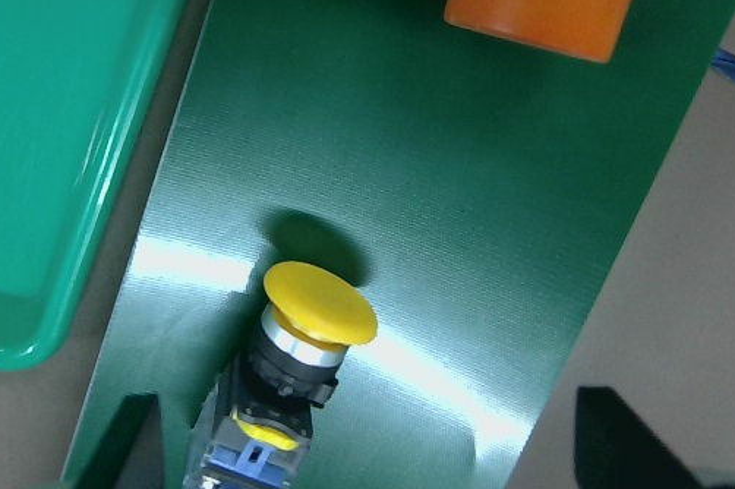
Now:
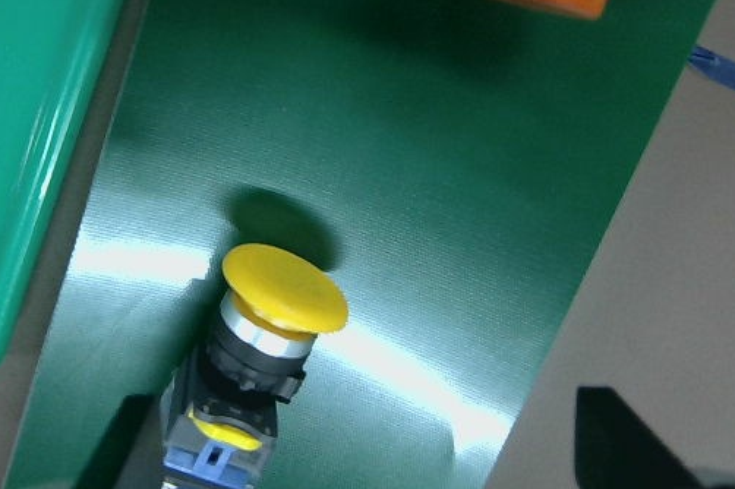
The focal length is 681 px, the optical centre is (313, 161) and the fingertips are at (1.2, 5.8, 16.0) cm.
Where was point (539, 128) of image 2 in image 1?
[557, 154]
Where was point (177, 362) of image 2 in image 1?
[221, 368]
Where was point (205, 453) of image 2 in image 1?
[247, 451]
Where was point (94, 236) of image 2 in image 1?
[149, 248]
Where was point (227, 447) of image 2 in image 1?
[267, 446]
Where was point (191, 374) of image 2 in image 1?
[233, 379]
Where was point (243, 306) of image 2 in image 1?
[282, 319]
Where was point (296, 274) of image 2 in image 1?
[331, 290]
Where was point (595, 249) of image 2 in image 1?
[608, 270]
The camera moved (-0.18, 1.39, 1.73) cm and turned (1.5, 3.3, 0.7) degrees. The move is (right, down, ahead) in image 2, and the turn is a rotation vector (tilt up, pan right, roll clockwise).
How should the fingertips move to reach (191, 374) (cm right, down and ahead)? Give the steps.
Same point in image 1: (233, 379)
Lens distortion: small
Without the rotation = (233, 379) rotated by (-1.5, -3.3, -0.7) degrees = (195, 402)
Parallax in y = 402 − 374 = 28 px
Pixels from centre = 402 − 161 = 241 px
Depth = (focal length × move down − pixels from centre × move ahead) ÷ parallax = (681 × 1.39 − 241 × 1.73) ÷ 28 = (946.59 − 416.93) ÷ 28 = 529.66 ÷ 28 = 18.9 cm
Right of the camera = (x − centre x) × depth ÷ focal length = (191 − 313) × 18.9 ÷ 681 = -3.4 cm
Down from the camera = (y − centre y) × depth ÷ focal length = (374 − 161) × 18.9 ÷ 681 = 5.9 cm
Offset = (right, down, depth) − fingertips = (-3.4, 5.9, 18.9) − (1.2, 5.8, 16.0) = (-4.6, 0.1, 2.9) cm
Between the fingers? no
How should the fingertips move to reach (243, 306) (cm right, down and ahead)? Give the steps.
Same point in image 1: (282, 319)
Lens distortion: small
Without the rotation = (282, 319) rotated by (-1.5, -3.3, -0.7) degrees = (244, 339)
Parallax in y = 339 − 306 = 33 px
Pixels from centre = 339 − 161 = 178 px
Depth = (focal length × move down − pixels from centre × move ahead) ÷ parallax = (681 × 1.39 − 178 × 1.73) ÷ 33 = (946.59 − 307.94) ÷ 33 = 638.65 ÷ 33 = 19.4 cm
Right of the camera = (x − centre x) × depth ÷ focal length = (243 − 313) × 19.4 ÷ 681 = -2.0 cm
Down from the camera = (y − centre y) × depth ÷ focal length = (306 − 161) × 19.4 ÷ 681 = 4.1 cm
Offset = (right, down, depth) − fingertips = (-2.0, 4.1, 19.4) − (1.2, 5.8, 16.0) = (-3.2, -1.7, 3.4) cm
Between the fingers? no
